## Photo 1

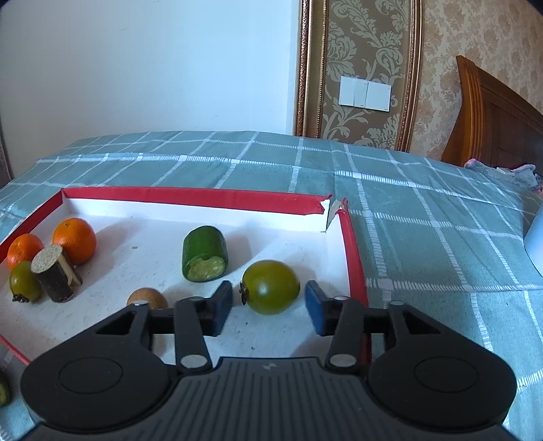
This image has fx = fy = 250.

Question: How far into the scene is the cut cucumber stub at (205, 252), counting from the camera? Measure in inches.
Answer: about 6.5 inches

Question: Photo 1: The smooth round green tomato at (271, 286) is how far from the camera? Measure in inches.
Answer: about 5.8 inches

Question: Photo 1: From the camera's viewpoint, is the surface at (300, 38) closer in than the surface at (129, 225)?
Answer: nope

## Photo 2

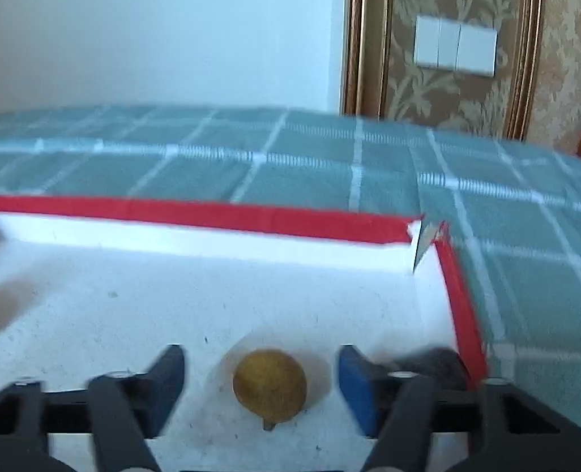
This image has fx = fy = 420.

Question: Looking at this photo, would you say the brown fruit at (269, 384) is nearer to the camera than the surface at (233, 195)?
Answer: yep

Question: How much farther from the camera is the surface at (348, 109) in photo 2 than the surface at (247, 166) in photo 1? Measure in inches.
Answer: 14.4 inches

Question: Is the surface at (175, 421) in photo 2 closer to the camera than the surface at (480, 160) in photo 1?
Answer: yep

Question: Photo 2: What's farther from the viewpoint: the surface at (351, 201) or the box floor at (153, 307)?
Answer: the surface at (351, 201)

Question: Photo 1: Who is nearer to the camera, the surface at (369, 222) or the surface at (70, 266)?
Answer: the surface at (70, 266)

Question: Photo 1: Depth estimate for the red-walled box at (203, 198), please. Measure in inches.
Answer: about 9.0 inches

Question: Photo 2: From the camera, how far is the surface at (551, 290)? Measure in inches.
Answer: about 9.6 inches

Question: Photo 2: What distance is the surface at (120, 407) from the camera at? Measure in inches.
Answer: about 3.0 inches

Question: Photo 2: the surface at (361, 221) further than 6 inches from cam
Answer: yep

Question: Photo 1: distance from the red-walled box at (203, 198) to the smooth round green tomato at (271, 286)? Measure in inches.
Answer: about 4.7 inches

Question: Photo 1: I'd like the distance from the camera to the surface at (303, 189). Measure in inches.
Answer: about 12.2 inches

